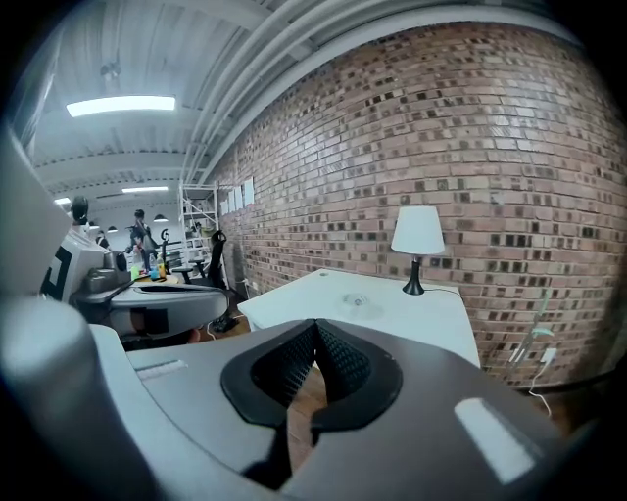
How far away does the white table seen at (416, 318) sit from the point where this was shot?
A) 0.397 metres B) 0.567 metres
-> A) 0.397 metres
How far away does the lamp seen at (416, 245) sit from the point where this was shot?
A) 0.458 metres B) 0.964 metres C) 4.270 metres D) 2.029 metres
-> A) 0.458 metres
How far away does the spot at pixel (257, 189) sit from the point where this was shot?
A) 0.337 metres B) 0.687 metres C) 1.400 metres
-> C) 1.400 metres
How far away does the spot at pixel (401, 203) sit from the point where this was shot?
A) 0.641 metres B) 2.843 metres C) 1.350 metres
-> A) 0.641 metres
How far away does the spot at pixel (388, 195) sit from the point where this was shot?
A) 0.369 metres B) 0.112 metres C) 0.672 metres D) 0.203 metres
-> C) 0.672 metres
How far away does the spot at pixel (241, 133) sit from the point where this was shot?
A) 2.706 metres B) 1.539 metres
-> B) 1.539 metres
